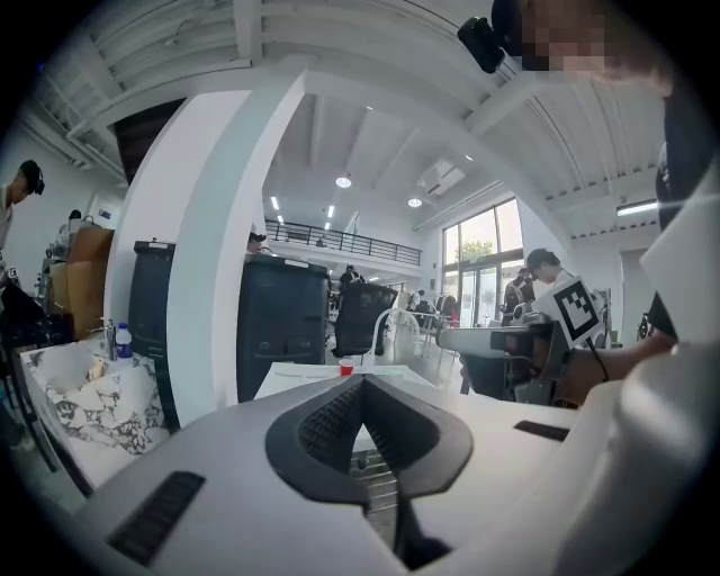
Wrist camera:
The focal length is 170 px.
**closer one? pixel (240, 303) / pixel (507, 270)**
Looks like pixel (240, 303).

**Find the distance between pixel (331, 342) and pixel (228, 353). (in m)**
0.83 m or so.

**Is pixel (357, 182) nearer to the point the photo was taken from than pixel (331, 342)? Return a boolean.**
false

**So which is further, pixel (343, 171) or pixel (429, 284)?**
Probably pixel (429, 284).

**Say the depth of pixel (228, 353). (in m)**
Maybe 0.61 m.

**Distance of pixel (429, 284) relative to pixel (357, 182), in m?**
Roughly 4.90 m in a straight line.

